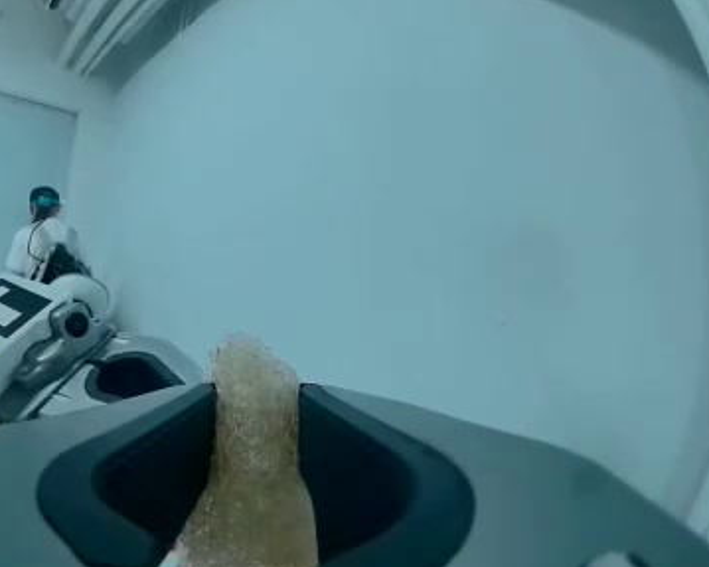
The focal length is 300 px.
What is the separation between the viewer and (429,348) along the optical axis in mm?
824

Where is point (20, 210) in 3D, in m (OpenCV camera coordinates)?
(-2.310, -0.450, 1.212)

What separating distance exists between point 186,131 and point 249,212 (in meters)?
0.69

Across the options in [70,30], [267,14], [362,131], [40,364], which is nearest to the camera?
[40,364]

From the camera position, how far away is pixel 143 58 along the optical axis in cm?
147.5

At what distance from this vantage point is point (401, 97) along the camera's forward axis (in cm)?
80.2

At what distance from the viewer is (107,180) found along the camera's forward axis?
5.613 feet

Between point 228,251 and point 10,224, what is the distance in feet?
6.05

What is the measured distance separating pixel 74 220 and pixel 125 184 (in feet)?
2.14

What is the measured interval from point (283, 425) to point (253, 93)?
1.30m

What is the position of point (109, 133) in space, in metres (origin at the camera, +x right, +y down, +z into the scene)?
(-1.977, -1.236, 1.712)

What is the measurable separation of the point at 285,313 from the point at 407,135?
2.254 feet

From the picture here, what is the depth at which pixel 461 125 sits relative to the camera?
0.75 metres

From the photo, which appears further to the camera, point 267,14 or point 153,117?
point 153,117

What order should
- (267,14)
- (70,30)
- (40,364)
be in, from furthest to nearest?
(70,30) > (267,14) > (40,364)

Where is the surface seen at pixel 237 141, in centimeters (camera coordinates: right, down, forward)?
(-46.2, -59.2, 107.7)

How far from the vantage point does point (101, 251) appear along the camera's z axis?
5.721 feet

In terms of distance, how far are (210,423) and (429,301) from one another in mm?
767

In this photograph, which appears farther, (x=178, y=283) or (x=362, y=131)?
(x=178, y=283)

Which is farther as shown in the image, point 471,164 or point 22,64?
point 22,64

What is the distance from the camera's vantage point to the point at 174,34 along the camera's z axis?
4.236ft

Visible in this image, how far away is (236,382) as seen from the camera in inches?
3.99

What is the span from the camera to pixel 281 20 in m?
0.95
